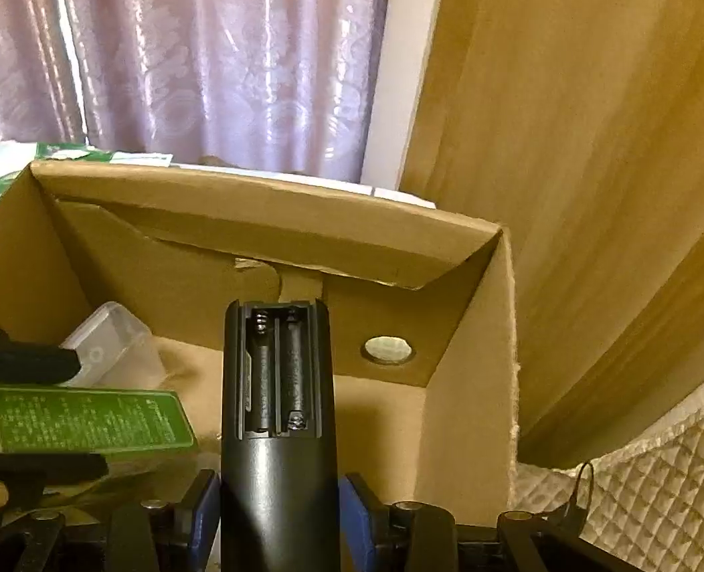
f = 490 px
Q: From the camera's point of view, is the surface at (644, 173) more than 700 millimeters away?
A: No.
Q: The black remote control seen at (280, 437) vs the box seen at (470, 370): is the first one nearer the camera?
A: Yes.
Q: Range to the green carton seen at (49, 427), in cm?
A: 12.7 centimeters.
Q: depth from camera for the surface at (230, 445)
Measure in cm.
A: 13.3 centimeters.
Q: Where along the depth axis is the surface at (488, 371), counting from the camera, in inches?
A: 6.5 inches.
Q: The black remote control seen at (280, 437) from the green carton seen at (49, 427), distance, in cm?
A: 7.2 centimeters.
